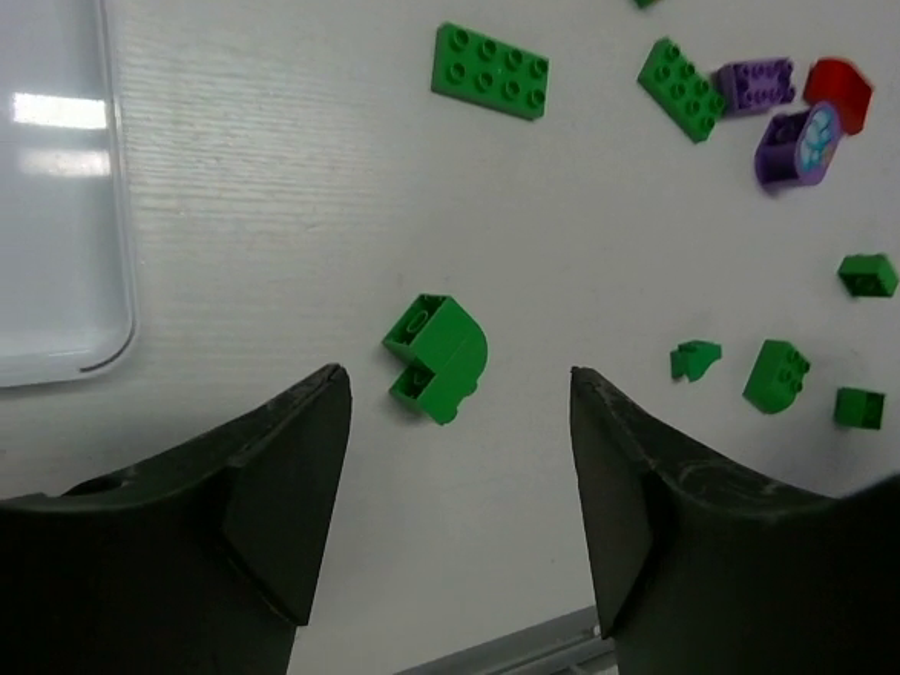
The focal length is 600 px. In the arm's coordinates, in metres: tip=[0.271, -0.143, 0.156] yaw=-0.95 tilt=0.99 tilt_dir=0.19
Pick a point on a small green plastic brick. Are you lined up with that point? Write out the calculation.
Small green plastic brick: at (479, 69)
Going straight down, the gripper lands at: (298, 344)
Error right in the image ~ 0.087 m
Error up in the image ~ 0.137 m
Image right, in the arm's axes = (cos(yaw), sin(yaw)) = (cos(-0.95), sin(-0.95)) = (0.582, -0.813)
Image up, in the arm's axes = (-sin(yaw), cos(yaw)) = (0.813, 0.582)
Move = error right * image right + error up * image up = 0.087 * (0.582, -0.813) + 0.137 * (0.813, 0.582) = (0.162, 0.009) m
New position = tip + move = (0.271, -0.143) + (0.162, 0.009) = (0.433, -0.134) m
Distance to move = sqrt(0.162**2 + 0.009**2) = 0.162 m
Lined up (within 0.02 m)? 0.162 >= 0.02, so no
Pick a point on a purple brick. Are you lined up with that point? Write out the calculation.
Purple brick: at (758, 85)
Going straight down, the gripper lands at: (298, 344)
Error right in the image ~ 0.295 m
Error up in the image ~ 0.164 m
Image right, in the arm's axes = (cos(yaw), sin(yaw)) = (cos(-0.95), sin(-0.95)) = (0.582, -0.813)
Image up, in the arm's axes = (-sin(yaw), cos(yaw)) = (0.813, 0.582)
Move = error right * image right + error up * image up = 0.295 * (0.582, -0.813) + 0.164 * (0.813, 0.582) = (0.305, -0.144) m
New position = tip + move = (0.271, -0.143) + (0.305, -0.144) = (0.576, -0.287) m
Distance to move = sqrt(0.305**2 + (-0.144)**2) = 0.337 m
Lined up (within 0.02 m)? 0.337 >= 0.02, so no
